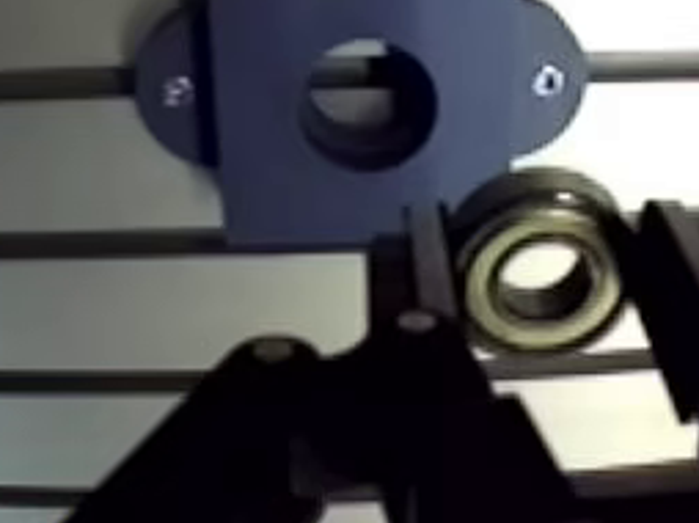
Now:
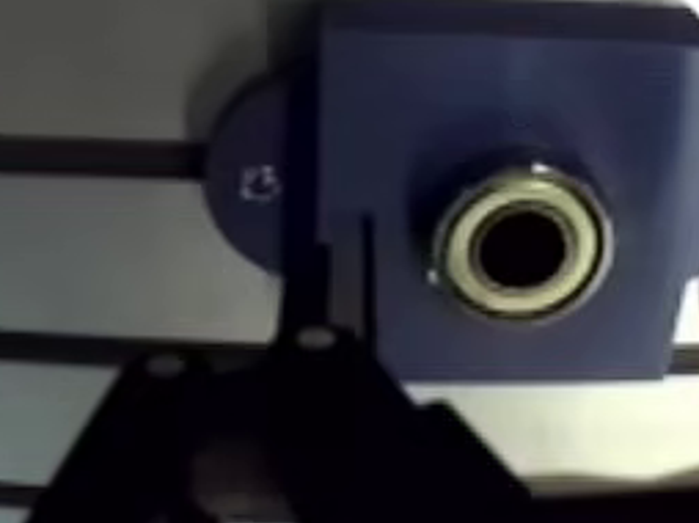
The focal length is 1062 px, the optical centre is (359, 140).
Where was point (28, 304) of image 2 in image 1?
[7, 209]
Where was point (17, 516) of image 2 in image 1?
[8, 400]
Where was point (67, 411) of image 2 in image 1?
[43, 300]
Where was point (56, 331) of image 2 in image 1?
[30, 231]
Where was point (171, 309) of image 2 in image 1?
[119, 205]
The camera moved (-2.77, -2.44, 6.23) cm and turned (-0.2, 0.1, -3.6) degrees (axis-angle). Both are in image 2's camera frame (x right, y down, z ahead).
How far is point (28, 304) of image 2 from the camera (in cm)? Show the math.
Same point in image 1: (7, 209)
Lens distortion: too large to triangulate
Depth ≈ 23.1 cm
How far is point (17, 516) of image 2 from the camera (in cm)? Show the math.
Same point in image 1: (8, 400)
Lens distortion: too large to triangulate
Depth ≈ 25.9 cm
